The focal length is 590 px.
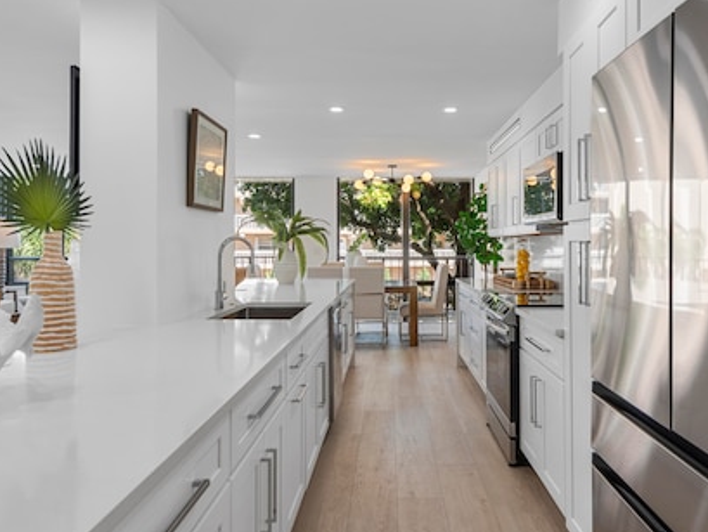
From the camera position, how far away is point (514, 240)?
16.9ft

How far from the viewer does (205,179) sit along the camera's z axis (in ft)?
10.8

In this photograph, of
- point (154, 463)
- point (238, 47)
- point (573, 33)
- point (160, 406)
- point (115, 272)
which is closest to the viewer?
point (154, 463)

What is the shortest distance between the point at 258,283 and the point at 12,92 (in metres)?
2.37

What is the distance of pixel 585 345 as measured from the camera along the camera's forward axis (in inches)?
84.6

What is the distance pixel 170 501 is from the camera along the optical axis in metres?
1.06

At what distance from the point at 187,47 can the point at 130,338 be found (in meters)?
1.60

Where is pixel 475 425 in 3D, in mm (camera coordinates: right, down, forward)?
(828, 1078, 3963)

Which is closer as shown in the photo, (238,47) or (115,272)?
(115,272)

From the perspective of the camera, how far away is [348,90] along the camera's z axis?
4234mm

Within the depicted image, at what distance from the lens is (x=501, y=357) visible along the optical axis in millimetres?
3413

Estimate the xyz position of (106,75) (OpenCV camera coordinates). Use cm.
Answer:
(-112, -87, 271)

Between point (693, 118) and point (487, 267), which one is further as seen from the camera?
point (487, 267)

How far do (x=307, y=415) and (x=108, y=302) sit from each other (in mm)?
1048

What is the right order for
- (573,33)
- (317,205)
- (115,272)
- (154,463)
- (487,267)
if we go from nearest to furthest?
(154,463) < (573,33) < (115,272) < (487,267) < (317,205)

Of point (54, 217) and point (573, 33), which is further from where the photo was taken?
point (573, 33)

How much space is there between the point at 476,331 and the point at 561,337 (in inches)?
89.5

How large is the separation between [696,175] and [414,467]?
101 inches

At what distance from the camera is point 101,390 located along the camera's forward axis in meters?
1.46

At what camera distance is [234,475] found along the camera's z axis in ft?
4.82

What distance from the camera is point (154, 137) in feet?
8.88

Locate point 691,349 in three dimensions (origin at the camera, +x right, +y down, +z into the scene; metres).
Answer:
(0.64, 0.16, 1.08)

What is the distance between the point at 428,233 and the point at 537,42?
667 cm
